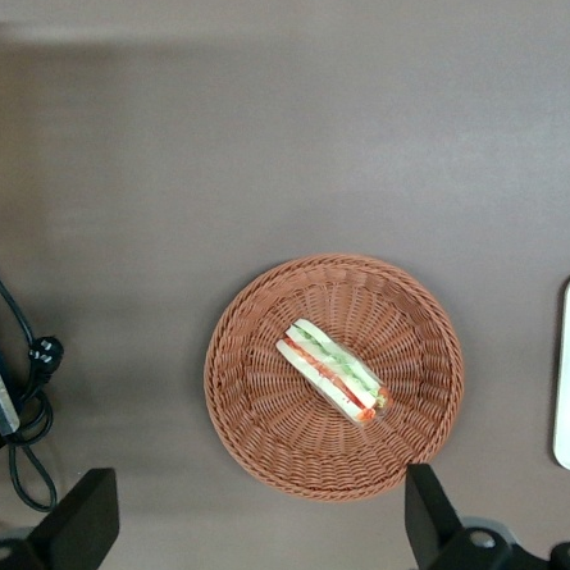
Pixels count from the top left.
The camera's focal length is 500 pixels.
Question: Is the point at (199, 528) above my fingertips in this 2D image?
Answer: No

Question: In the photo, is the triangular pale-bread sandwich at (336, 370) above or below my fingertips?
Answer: Above

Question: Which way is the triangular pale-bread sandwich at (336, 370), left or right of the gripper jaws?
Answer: Right

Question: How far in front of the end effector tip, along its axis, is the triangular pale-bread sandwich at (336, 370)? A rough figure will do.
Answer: 34 centimetres

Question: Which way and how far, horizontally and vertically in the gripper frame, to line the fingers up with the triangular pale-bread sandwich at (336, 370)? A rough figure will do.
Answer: 3 centimetres right; 7 centimetres down

